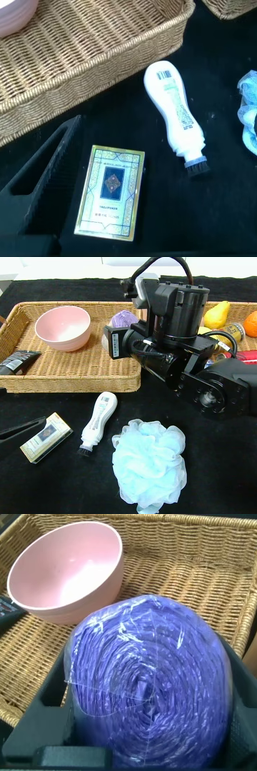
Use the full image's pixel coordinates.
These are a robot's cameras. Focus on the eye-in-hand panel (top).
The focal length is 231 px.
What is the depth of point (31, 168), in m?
0.080
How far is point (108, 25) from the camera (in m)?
0.342
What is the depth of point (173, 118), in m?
0.272
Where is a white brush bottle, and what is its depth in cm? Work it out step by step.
Position in the image: (173, 113)
Edges: (155, 63), (196, 163)
Size in the image = sqrt((196 - 155)^2 + (163 - 63)^2) = 108 px
Actual size: about 13.5 cm
Distance from the camera = focal length * actual size / size in the image = 231 * 13.5 / 108 = 28.9 cm
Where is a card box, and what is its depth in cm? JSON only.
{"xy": [111, 192], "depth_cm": 25.0}
